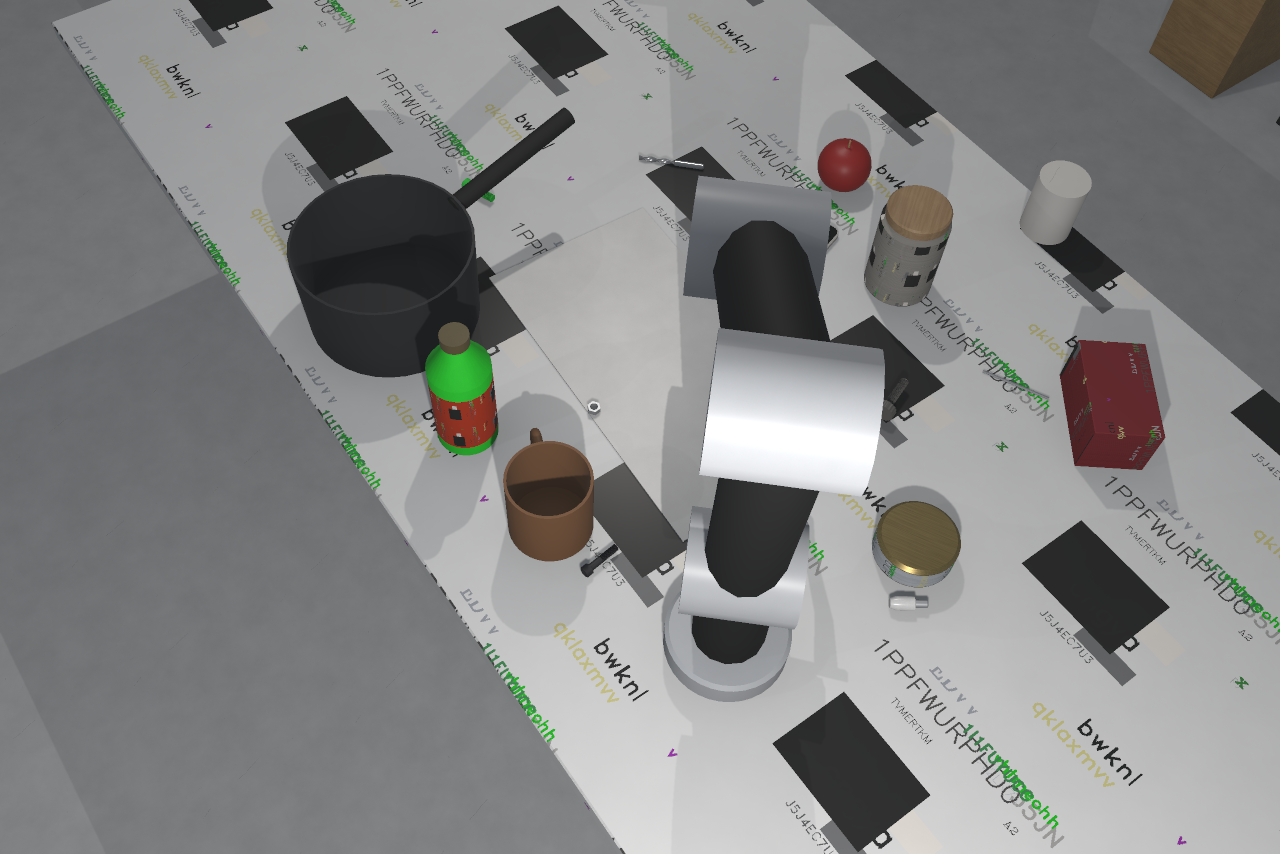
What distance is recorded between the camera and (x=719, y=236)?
91.3cm

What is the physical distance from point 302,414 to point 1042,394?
136.2cm

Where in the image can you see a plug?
(906, 603)

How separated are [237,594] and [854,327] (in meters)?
1.165

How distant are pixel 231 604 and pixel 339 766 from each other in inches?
13.40

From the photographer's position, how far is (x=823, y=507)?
1.304 metres

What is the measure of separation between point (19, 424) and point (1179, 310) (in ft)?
7.199

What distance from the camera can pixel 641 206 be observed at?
152.8cm

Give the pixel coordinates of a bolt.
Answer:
(598, 561)

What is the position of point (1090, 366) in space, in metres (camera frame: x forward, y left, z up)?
(1.334, -0.484, 0.065)

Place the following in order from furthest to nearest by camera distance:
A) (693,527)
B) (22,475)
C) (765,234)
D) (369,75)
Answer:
(22,475)
(369,75)
(693,527)
(765,234)

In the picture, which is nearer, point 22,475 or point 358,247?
point 358,247

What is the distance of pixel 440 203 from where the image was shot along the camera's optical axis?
1397mm

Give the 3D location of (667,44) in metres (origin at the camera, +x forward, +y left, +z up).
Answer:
(1.693, -0.038, 0.522)

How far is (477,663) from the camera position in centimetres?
199.6

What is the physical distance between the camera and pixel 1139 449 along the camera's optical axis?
130.9cm

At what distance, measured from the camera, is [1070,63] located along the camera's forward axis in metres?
2.838

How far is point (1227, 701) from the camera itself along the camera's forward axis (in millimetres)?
1202

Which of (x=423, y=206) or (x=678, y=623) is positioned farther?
(x=423, y=206)
